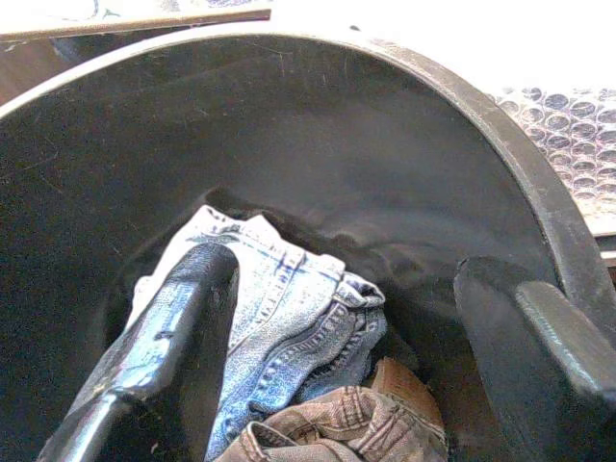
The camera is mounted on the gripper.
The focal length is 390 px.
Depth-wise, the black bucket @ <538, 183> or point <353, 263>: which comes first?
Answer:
the black bucket @ <538, 183>
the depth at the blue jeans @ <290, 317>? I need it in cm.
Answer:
about 31.9 centimetres
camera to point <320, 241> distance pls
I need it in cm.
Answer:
about 34.9 centimetres
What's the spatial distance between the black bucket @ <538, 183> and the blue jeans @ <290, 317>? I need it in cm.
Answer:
about 23.7 centimetres
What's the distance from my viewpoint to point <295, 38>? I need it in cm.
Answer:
about 18.3 centimetres
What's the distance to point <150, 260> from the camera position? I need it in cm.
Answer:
about 34.4 centimetres
